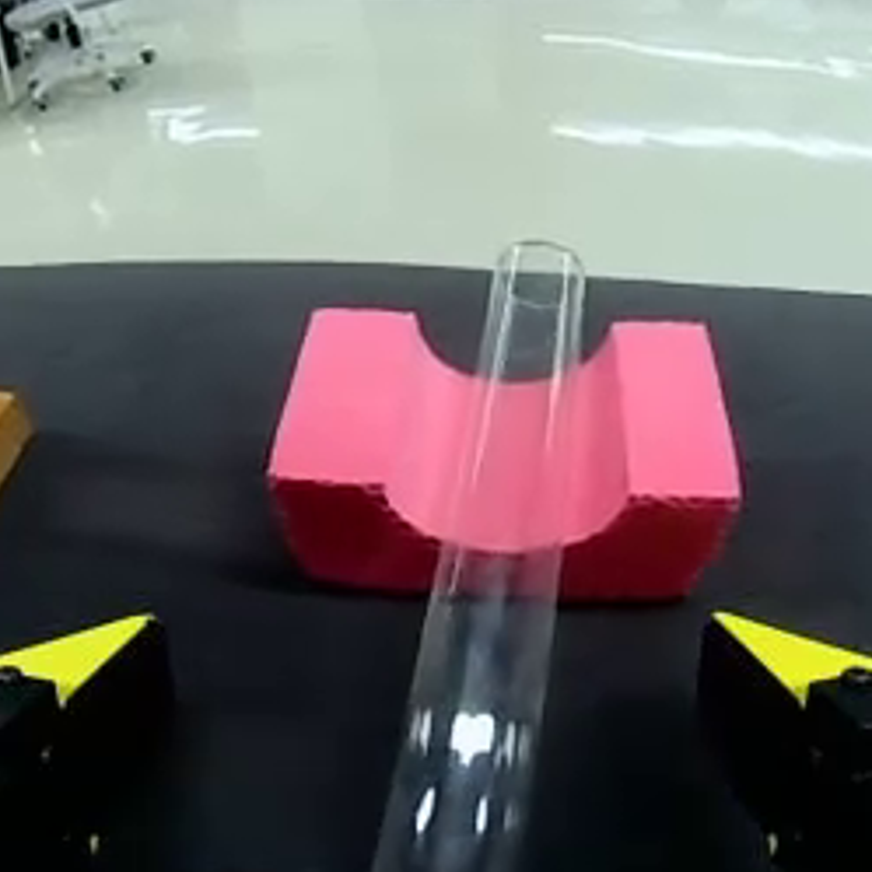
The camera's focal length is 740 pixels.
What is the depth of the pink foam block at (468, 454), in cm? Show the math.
Actual size ≈ 7.8 cm
Edges: (275, 446), (733, 465)
Apparent size = √((733 - 275)² + (465 - 446)²) = 458 px
Distance from the camera = focal length × actual size / apparent size = 740 × 7.8 / 458 = 12.6 cm
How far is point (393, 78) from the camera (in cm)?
248.6
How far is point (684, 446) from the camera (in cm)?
12.2
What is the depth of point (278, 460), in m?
0.121
